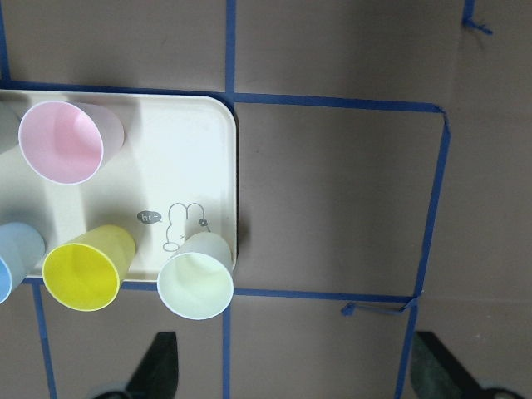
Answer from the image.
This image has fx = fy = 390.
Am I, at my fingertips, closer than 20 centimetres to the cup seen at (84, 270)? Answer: no
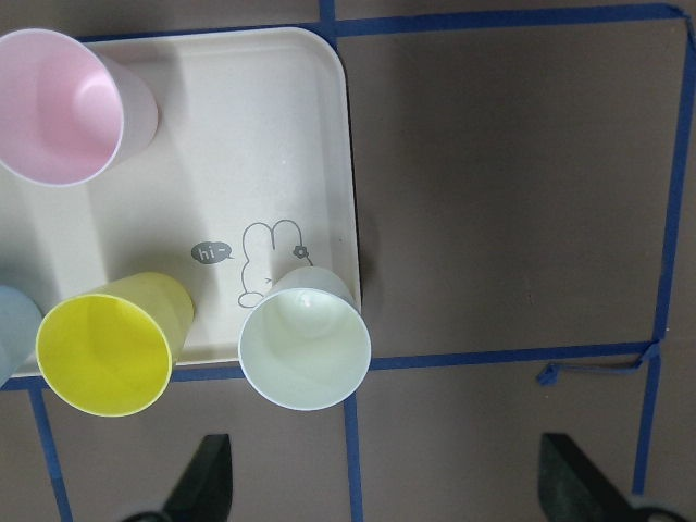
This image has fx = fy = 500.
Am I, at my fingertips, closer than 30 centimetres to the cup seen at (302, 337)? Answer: yes
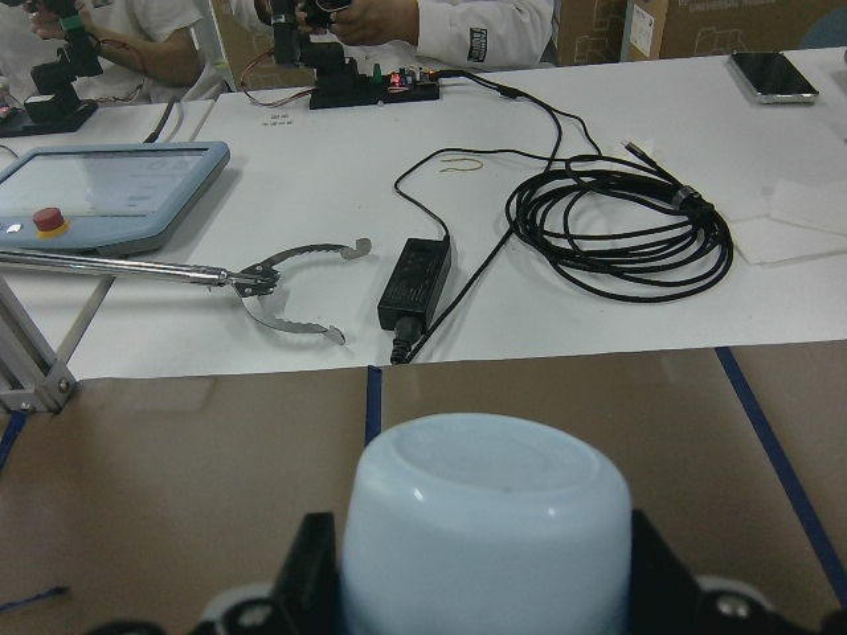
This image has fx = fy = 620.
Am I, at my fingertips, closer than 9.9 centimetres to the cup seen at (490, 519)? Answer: yes
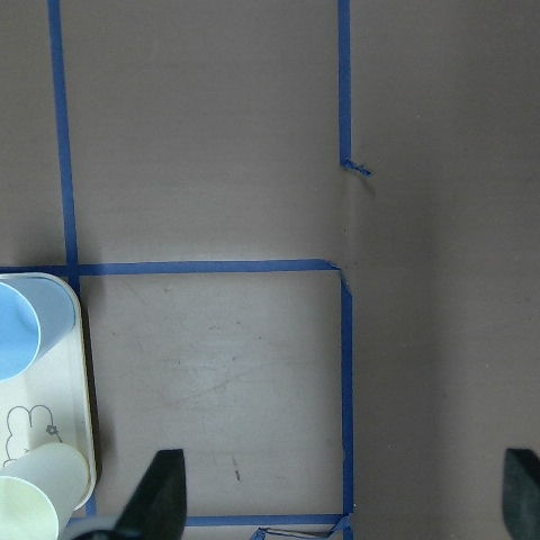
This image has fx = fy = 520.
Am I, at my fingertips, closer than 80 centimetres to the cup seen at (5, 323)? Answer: yes
